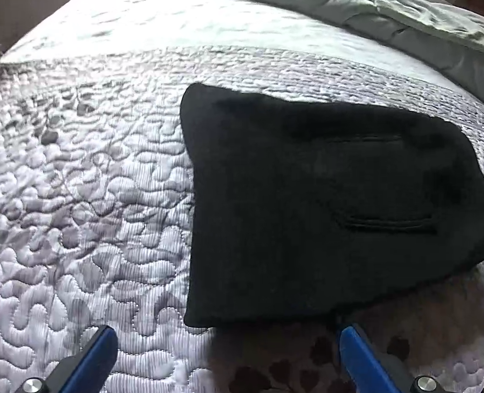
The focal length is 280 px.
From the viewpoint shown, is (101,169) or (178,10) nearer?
(101,169)

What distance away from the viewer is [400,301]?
19.6 centimetres

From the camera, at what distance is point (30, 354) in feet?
0.419

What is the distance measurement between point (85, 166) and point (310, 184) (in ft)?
0.669

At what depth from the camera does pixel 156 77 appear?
1.198ft

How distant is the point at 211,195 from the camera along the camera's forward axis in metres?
0.176

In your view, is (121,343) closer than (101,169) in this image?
Yes

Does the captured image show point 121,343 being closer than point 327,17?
Yes

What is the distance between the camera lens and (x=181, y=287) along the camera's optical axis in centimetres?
18.3

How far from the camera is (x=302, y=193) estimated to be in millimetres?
193

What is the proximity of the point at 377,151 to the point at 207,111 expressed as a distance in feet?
0.493

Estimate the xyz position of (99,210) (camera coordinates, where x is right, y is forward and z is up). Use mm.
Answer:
(-117, 209, -7)

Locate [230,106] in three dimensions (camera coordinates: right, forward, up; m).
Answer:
(-0.009, 0.233, 0.078)

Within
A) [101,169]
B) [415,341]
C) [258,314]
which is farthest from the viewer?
[101,169]

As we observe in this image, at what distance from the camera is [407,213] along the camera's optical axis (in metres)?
0.196

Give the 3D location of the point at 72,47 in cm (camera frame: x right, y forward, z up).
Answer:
(-35.8, 46.7, 34.9)

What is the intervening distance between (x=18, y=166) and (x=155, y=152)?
6.38 inches

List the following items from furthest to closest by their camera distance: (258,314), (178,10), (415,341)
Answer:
(178,10)
(415,341)
(258,314)

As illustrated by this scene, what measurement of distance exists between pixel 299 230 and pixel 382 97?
38.3cm

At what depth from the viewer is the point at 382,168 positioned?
0.707 ft

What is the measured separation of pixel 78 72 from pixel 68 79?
2.9 centimetres

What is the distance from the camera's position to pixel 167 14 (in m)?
0.615

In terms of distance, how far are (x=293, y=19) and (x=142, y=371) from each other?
0.847 meters
